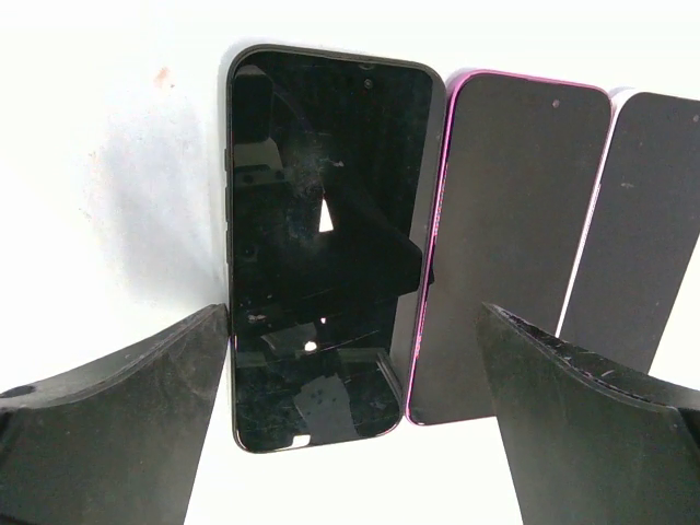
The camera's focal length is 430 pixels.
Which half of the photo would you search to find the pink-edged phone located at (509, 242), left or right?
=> right
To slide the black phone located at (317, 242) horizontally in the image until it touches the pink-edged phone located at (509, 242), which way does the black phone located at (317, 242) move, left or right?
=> right
